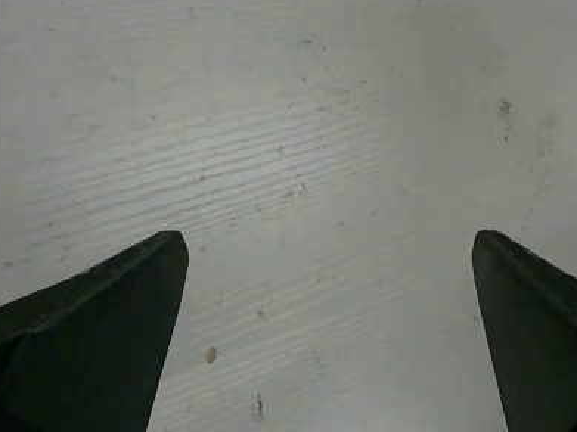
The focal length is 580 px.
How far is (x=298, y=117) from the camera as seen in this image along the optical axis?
259 mm

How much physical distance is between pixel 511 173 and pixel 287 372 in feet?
0.517

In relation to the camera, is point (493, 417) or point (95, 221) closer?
point (95, 221)

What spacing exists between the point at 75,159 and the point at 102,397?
136 millimetres

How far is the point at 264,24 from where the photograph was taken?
263mm

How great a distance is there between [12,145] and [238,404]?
0.418ft

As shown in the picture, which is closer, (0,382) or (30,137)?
(0,382)

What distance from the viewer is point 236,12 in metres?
0.259

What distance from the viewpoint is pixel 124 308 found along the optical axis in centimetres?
11.7

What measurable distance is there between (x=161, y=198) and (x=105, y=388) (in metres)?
0.129

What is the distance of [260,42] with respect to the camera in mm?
260

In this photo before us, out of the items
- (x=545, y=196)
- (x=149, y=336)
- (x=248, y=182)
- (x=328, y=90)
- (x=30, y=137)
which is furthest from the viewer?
(x=545, y=196)

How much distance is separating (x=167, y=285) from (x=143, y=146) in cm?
10.3

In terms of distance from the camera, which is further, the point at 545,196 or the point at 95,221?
the point at 545,196

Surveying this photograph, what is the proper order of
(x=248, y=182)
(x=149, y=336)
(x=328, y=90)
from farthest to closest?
(x=328, y=90), (x=248, y=182), (x=149, y=336)

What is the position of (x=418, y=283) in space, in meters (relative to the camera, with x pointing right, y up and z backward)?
(0.060, -0.031, -0.263)

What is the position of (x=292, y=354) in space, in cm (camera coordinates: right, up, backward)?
(0.2, -5.6, -23.7)

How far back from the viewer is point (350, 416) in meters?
0.240

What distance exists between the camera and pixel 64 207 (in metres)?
0.219

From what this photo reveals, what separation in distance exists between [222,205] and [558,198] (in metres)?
0.186

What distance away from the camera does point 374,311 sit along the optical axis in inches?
9.93

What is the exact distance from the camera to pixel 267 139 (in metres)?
0.252

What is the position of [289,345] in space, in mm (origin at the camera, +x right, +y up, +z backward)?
(1, -52, -237)
